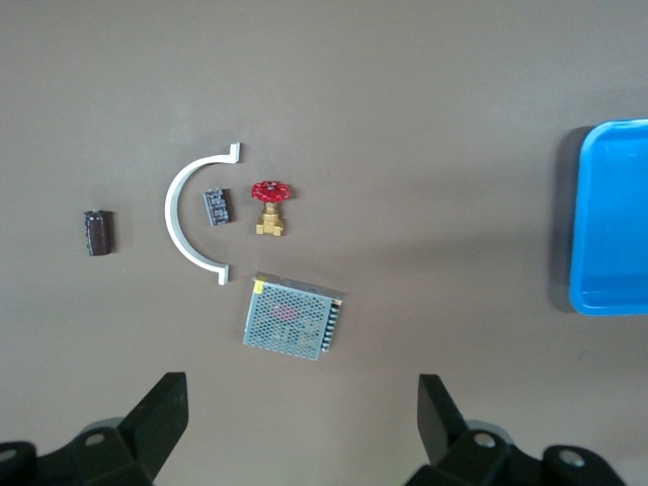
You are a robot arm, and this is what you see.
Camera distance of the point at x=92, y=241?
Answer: 0.550 metres
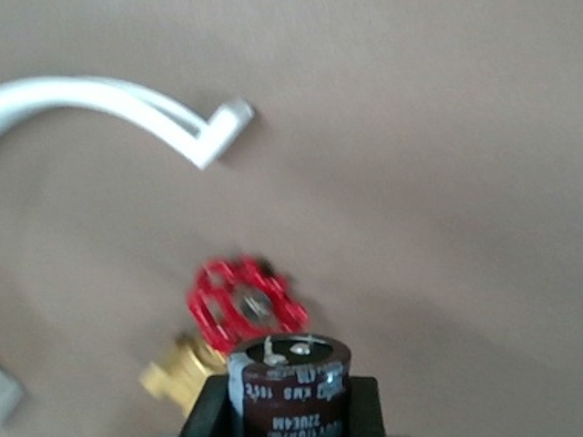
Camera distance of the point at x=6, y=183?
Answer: 0.271 metres
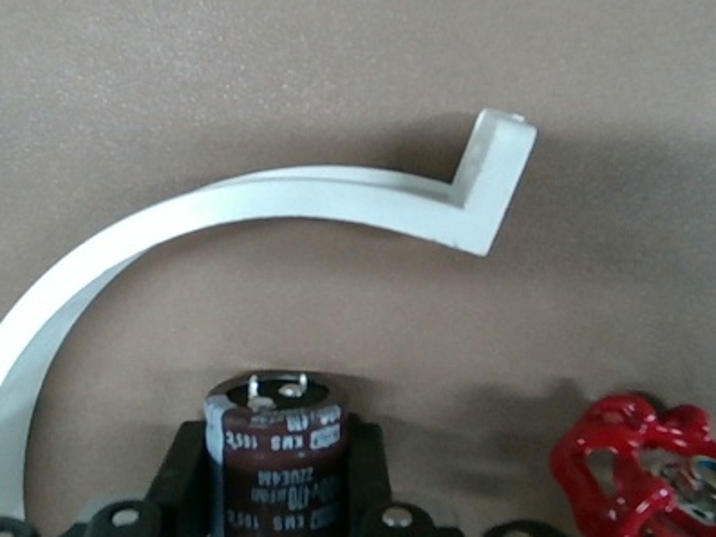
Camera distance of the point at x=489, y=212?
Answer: 0.130 metres
